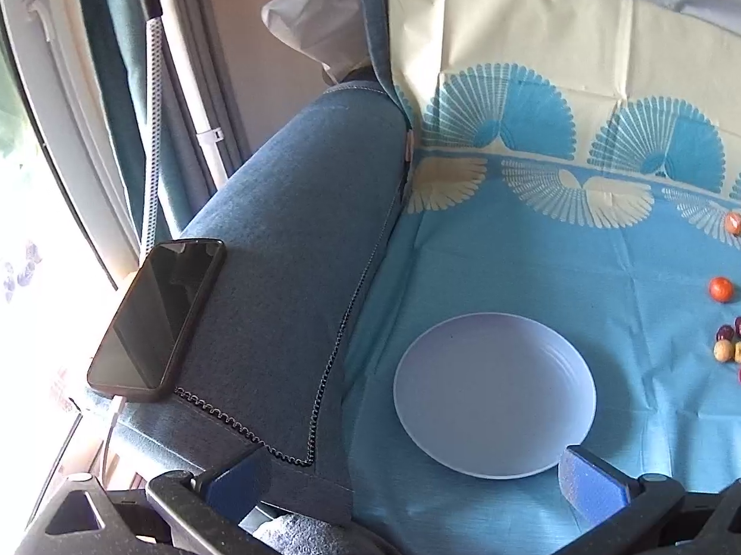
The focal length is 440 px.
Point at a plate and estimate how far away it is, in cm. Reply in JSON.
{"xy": [495, 394], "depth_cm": 42.7}
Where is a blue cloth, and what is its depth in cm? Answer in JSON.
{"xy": [624, 294], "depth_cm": 52.4}
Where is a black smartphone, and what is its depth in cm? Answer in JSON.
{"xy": [138, 358], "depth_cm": 26.8}
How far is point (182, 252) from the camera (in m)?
0.34
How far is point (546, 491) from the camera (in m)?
0.36
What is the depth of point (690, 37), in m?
0.49
